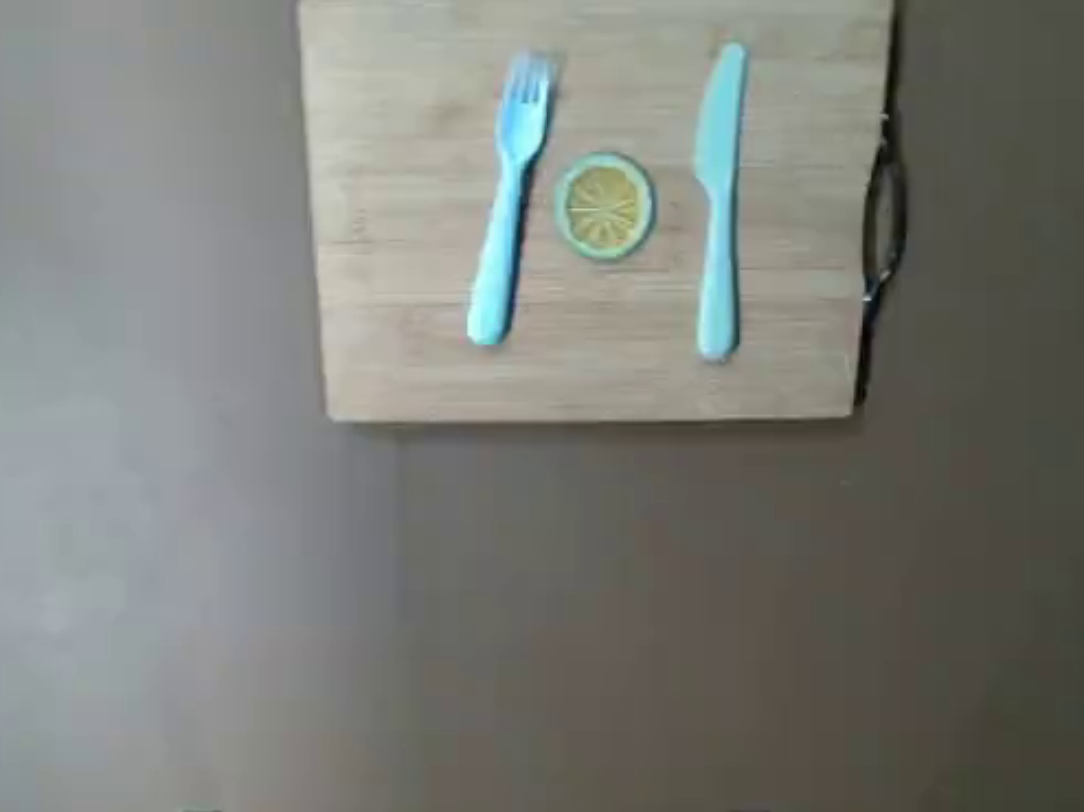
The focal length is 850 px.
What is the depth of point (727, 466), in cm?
55.6
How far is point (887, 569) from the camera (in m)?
0.575
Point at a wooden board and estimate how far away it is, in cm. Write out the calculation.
Pixel: (404, 71)
Endpoints: (312, 207), (863, 207)
Size in the image = 863 - 312 = 551 px
Physical size ~ 32.8 cm
Distance = focal length * physical size / size in the image = 850 * 32.8 / 551 = 50.6 cm
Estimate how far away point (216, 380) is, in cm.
54.7
